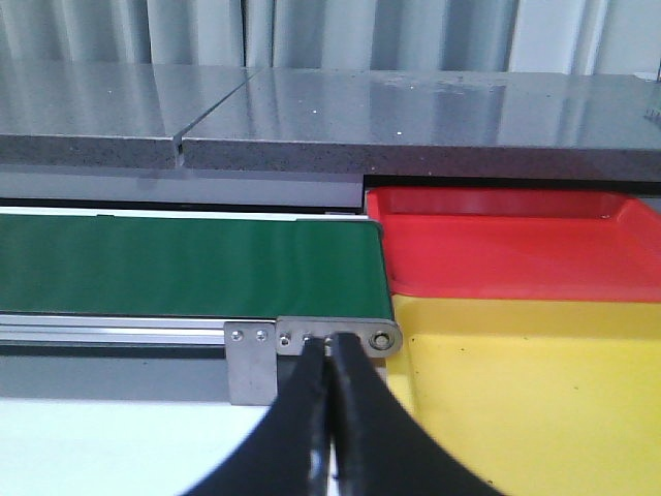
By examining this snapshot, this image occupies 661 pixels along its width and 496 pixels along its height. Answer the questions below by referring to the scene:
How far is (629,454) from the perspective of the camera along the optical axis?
31.4 cm

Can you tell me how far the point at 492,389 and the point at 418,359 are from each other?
0.184ft

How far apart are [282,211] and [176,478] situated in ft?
1.32

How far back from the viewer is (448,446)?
1.043ft

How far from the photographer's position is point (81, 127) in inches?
25.01

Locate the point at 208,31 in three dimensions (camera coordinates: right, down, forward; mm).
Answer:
(-273, -468, 1174)

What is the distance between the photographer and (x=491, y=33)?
3.865 feet

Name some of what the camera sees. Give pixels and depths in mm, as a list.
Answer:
- red tray (496, 249): 557 mm
- yellow tray (516, 393): 359 mm

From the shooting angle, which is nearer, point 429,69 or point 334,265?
point 334,265

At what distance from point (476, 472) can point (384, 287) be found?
0.13 m

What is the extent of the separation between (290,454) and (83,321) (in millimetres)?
300

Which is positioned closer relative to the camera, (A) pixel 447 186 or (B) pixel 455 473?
(B) pixel 455 473

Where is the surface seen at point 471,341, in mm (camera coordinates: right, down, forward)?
(116, 85, 410)

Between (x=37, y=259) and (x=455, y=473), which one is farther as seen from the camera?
(x=37, y=259)

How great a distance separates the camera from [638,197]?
2.035ft

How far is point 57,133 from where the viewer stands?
61.0 centimetres

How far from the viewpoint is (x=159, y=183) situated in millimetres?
644

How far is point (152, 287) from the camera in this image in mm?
357
